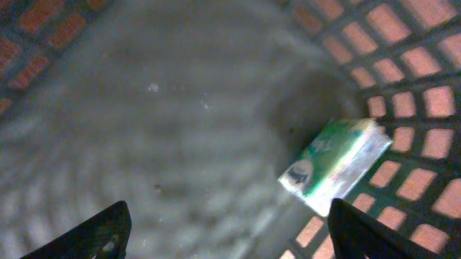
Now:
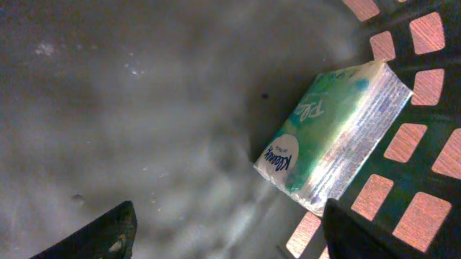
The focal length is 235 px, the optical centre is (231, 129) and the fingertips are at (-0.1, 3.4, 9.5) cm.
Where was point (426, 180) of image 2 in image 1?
[394, 199]
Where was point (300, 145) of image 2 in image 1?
[313, 168]
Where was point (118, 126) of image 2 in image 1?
[189, 141]
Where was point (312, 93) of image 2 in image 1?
[325, 133]
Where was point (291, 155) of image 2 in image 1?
[308, 173]
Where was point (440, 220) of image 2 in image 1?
[397, 223]
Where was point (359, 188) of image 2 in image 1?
[351, 202]
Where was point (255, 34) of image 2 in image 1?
[288, 88]
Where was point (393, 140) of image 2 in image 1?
[377, 171]
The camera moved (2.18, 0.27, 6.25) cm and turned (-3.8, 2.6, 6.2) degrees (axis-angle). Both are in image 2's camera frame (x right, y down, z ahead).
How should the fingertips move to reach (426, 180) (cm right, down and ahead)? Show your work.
Match in image 1: (394, 199)
Lens distortion: small
With the camera's turn undone = (394, 199) rotated by (3.8, -2.6, -6.2) degrees = (382, 164)
Parallax in x = 382 - 426 = -44 px
Pixels from centre = 382 - 231 = 151 px
Depth = (focal length × move right - pixels from centre × move ahead) / parallax = (235 × 2.18 - 151 × 6.25) / (-44) = (512.3 - 943.75) / (-44) = -431.45 / (-44) = 9.8 cm
Right of the camera ≈ 8.3 cm
Down from the camera ≈ 2.2 cm
From the fingertips = (right, down, depth) - fingertips = (8.3, 2.2, 9.8) - (-0.1, 3.4, 9.5) = (8.4, -1.2, 0.3) cm
Between the fingers? no
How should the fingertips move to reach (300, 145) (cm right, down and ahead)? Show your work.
Match in image 1: (313, 168)
Lens distortion: small
With the camera's turn undone = (313, 168) rotated by (3.8, -2.6, -6.2) degrees = (303, 143)
Parallax in x = 303 - 300 = 3 px, too small to triangulate
Depth ≈ 11.2 cm
Right of the camera = (x - centre x) × depth / focal length = (300 - 231) × 11.2 / 235 = 3.3 cm
Down from the camera = (y - centre y) × depth / focal length = (145 - 129) × 11.2 / 235 = 0.8 cm
From the fingertips = (right, down, depth) - fingertips = (3.3, 0.8, 11.2) - (-0.1, 3.4, 9.5) = (3.4, -2.6, 1.7) cm
Between the fingers? no
